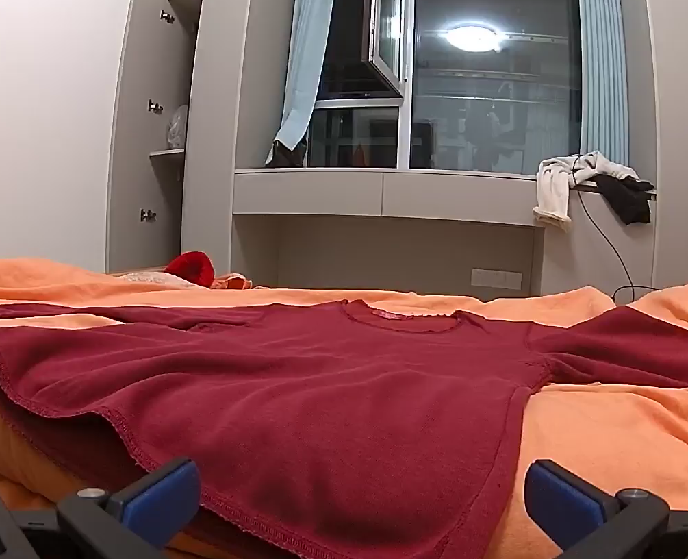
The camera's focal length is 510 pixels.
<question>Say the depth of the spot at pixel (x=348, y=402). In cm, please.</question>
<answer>approximately 25.3 cm</answer>
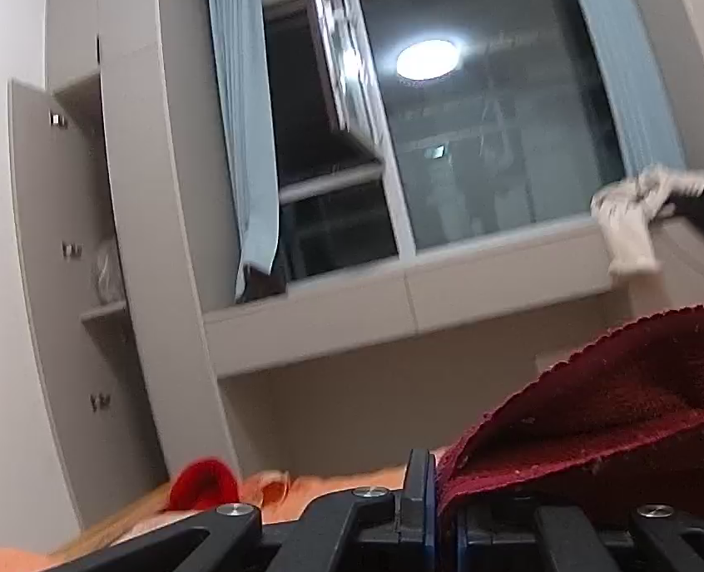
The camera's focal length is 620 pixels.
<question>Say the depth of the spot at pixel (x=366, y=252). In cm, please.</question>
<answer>approximately 269.3 cm</answer>
